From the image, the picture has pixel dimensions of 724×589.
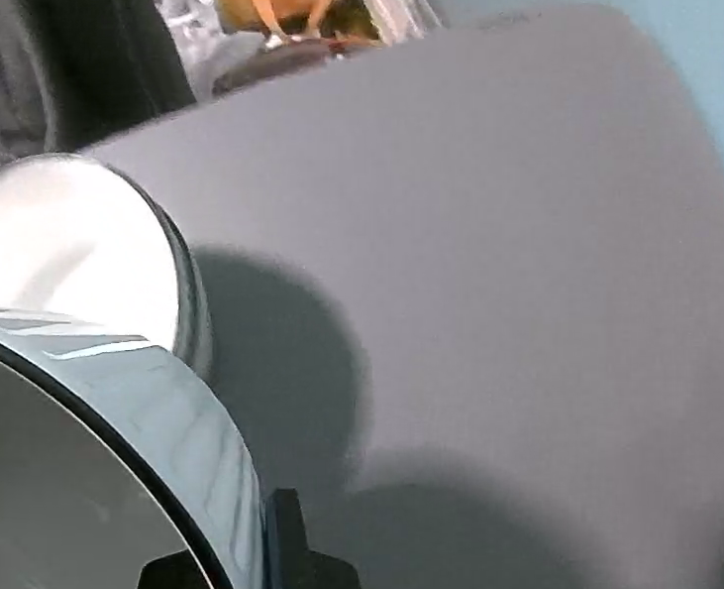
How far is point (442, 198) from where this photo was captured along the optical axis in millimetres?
246

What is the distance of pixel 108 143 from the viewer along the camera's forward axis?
259 mm

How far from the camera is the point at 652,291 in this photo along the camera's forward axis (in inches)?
9.22

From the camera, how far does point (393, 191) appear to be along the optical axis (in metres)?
0.248

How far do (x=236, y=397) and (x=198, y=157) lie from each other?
105mm

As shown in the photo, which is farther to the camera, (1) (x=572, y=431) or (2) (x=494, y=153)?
(2) (x=494, y=153)

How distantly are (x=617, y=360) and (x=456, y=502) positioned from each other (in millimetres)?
85

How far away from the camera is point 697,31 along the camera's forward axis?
0.224 m

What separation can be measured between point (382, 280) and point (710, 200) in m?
0.155

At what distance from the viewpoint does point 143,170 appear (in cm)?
25.5

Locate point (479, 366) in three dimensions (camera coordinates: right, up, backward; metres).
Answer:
(0.046, -0.026, -0.230)

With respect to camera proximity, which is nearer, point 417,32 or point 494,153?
point 494,153

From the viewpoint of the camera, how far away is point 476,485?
0.220 meters

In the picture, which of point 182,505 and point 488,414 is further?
point 488,414

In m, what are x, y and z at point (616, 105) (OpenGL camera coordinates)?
(0.118, 0.086, -0.253)

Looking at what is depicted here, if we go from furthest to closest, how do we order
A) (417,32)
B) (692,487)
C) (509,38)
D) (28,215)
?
(417,32) → (509,38) → (692,487) → (28,215)

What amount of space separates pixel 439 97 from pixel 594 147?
71mm

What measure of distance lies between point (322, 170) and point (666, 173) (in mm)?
153

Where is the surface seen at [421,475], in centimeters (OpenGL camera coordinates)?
(2.4, -6.7, -22.1)

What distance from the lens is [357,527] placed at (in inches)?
8.57

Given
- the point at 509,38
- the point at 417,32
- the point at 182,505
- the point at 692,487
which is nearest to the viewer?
the point at 182,505

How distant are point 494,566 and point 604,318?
0.105 m

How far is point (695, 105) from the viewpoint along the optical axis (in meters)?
0.249
